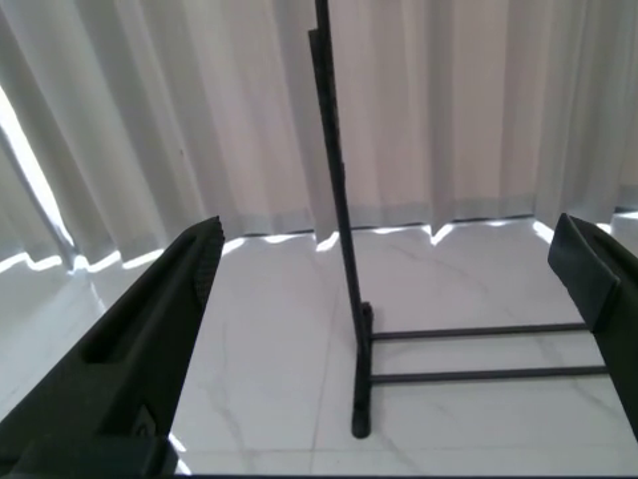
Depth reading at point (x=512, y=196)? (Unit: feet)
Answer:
~4.8 feet
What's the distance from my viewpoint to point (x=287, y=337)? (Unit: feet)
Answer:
~3.9 feet
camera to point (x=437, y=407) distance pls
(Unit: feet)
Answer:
~3.0 feet
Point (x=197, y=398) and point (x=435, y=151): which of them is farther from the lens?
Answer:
Point (x=435, y=151)
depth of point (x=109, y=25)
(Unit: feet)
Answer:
~4.2 feet
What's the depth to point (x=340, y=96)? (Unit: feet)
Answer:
~4.5 feet
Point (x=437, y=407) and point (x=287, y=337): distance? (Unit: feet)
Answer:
~1.5 feet
